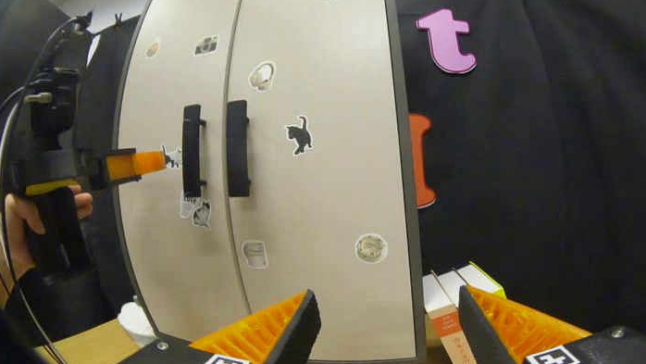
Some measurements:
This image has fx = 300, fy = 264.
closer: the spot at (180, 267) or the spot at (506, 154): The spot at (180, 267)
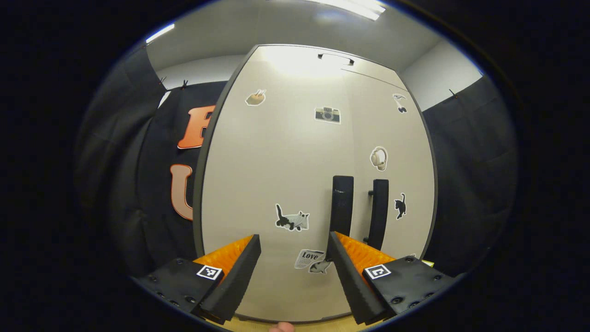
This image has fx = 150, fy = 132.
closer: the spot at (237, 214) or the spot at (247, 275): The spot at (247, 275)
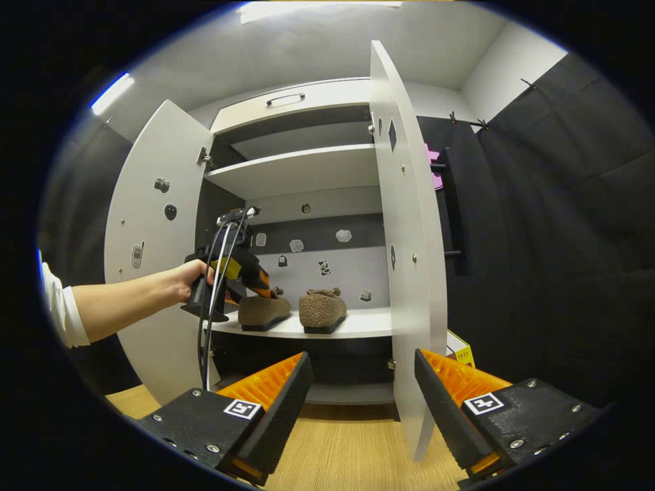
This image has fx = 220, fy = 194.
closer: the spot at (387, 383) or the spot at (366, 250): The spot at (387, 383)
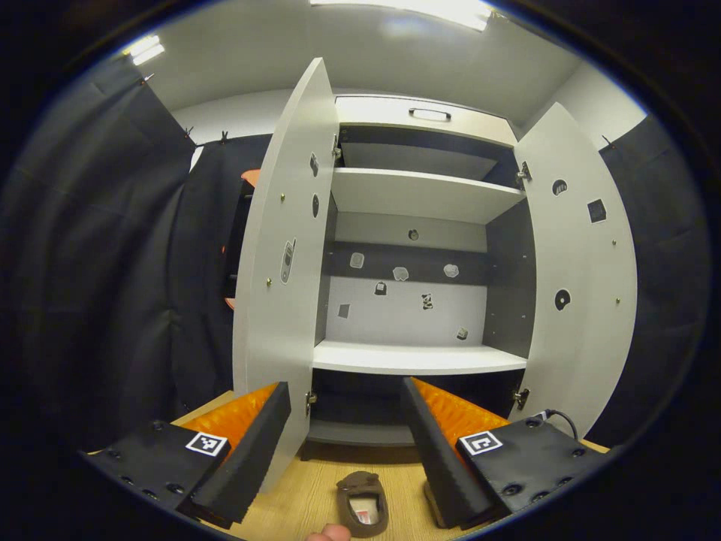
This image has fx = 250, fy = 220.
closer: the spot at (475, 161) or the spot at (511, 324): The spot at (511, 324)
